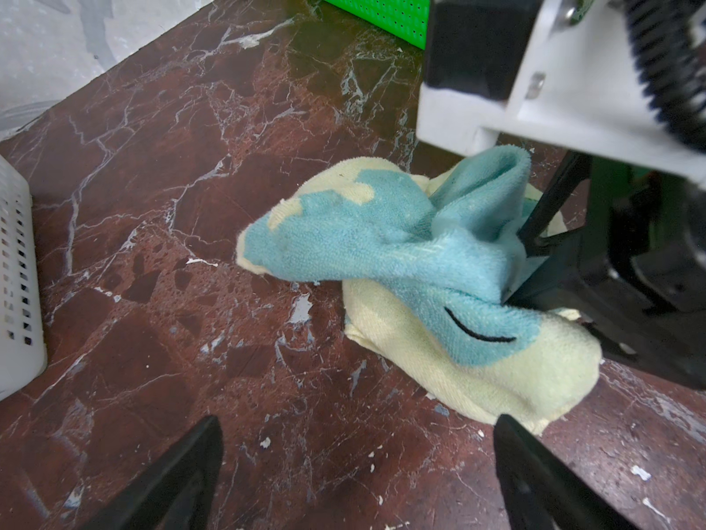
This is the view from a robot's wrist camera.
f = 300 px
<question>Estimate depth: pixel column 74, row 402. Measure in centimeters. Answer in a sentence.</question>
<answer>Pixel column 74, row 402 has a depth from the camera of 21 cm.</answer>
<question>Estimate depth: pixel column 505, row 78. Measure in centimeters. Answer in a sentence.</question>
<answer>Pixel column 505, row 78 has a depth from the camera of 8 cm.</answer>
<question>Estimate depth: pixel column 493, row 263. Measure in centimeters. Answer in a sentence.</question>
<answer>Pixel column 493, row 263 has a depth from the camera of 13 cm.</answer>
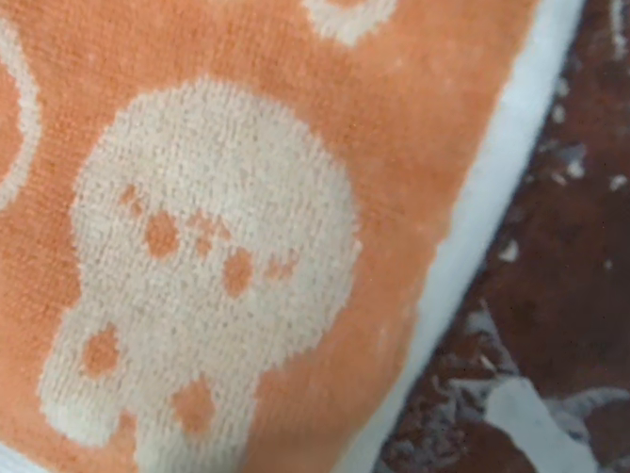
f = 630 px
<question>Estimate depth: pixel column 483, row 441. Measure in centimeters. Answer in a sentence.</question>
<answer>Pixel column 483, row 441 has a depth from the camera of 12 cm.</answer>
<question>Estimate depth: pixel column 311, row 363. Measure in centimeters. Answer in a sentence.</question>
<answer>Pixel column 311, row 363 has a depth from the camera of 11 cm.</answer>
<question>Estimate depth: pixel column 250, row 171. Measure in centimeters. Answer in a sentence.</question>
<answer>Pixel column 250, row 171 has a depth from the camera of 11 cm.</answer>
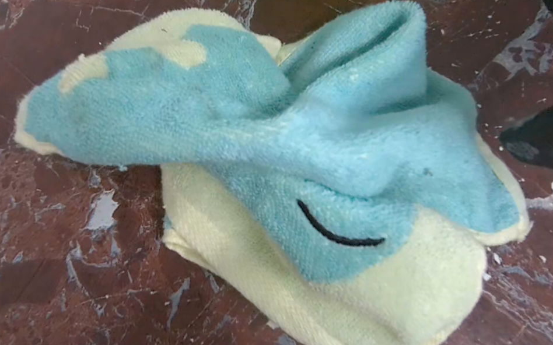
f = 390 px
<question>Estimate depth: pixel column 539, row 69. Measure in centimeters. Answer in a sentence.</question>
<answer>Pixel column 539, row 69 has a depth from the camera of 24 cm.</answer>
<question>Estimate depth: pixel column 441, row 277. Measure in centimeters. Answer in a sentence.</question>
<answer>Pixel column 441, row 277 has a depth from the camera of 14 cm.</answer>
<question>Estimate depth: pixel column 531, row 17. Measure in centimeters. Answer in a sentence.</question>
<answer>Pixel column 531, row 17 has a depth from the camera of 26 cm.</answer>
